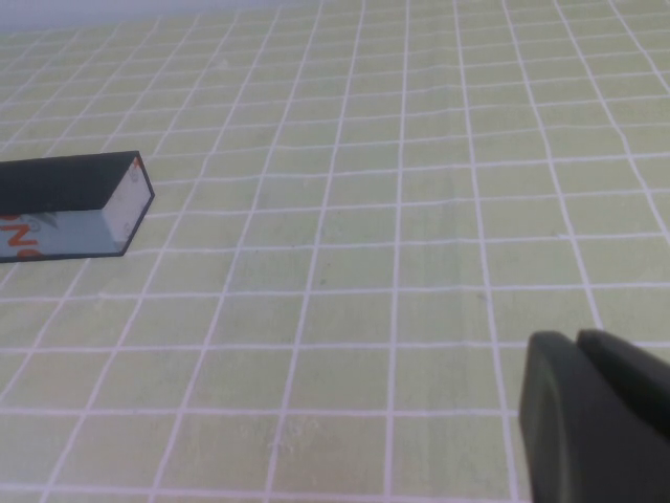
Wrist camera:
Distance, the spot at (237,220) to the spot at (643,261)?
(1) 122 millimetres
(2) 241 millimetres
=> 2
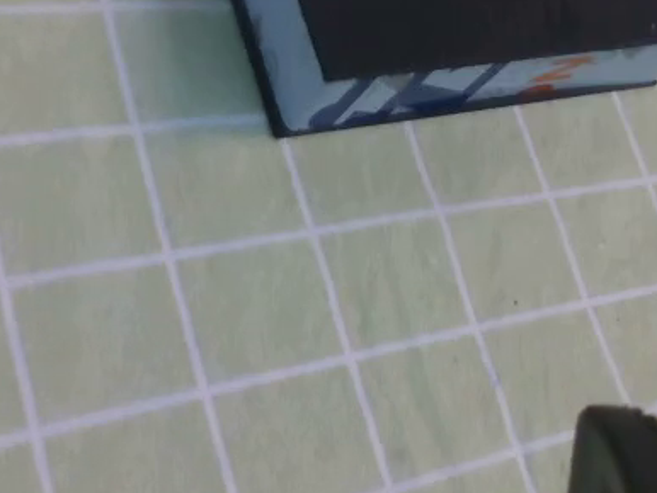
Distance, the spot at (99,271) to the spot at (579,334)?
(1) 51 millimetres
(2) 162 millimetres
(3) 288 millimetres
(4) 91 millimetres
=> 2
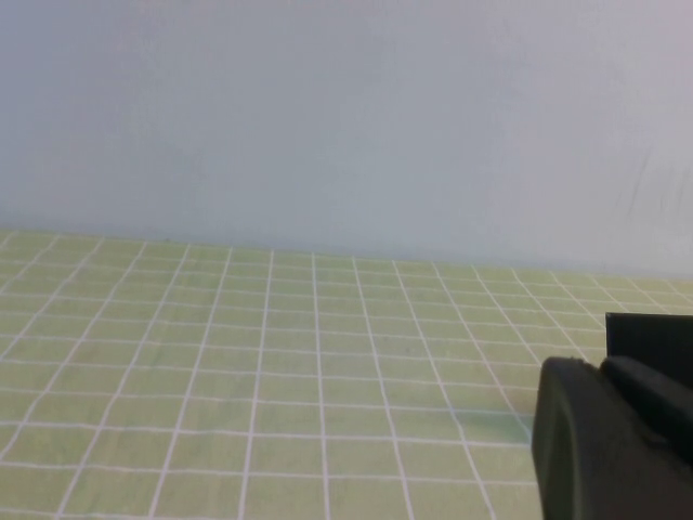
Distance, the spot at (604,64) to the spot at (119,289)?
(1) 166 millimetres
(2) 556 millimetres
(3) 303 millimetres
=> 2
